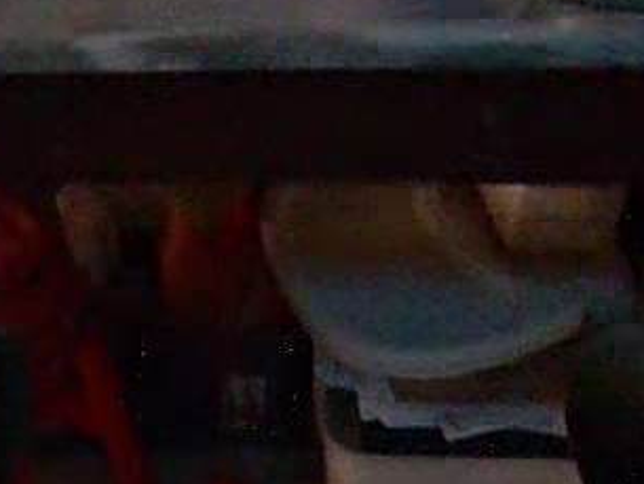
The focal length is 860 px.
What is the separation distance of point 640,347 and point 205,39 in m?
0.363

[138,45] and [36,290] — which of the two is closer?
[138,45]

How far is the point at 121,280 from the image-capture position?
99.5 cm

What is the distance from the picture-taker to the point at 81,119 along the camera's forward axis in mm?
447

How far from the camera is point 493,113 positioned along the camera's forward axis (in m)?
0.462

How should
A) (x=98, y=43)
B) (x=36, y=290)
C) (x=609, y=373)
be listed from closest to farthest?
(x=609, y=373), (x=98, y=43), (x=36, y=290)

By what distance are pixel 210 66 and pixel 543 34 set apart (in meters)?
0.166

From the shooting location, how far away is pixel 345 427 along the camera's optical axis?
2.946ft

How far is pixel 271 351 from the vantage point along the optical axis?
3.421 feet

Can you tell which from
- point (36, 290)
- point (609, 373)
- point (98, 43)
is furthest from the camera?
point (36, 290)

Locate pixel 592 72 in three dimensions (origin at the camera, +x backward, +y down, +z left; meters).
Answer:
(-0.451, -0.084, -0.135)

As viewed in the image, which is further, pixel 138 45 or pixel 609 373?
pixel 138 45

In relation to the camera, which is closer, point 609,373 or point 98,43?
point 609,373

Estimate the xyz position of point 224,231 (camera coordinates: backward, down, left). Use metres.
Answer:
(-0.957, -0.010, 0.110)

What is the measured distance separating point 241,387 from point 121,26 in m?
0.694

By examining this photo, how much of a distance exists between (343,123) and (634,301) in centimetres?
56.9

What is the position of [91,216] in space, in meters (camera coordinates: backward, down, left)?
(-0.956, -0.028, 0.262)

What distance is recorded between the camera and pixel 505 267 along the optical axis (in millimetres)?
923

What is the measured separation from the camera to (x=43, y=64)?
0.429 meters

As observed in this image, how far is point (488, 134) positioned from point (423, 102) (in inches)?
1.61

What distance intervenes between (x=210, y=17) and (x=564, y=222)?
59.8 cm

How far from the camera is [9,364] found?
91 mm

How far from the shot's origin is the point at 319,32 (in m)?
0.438
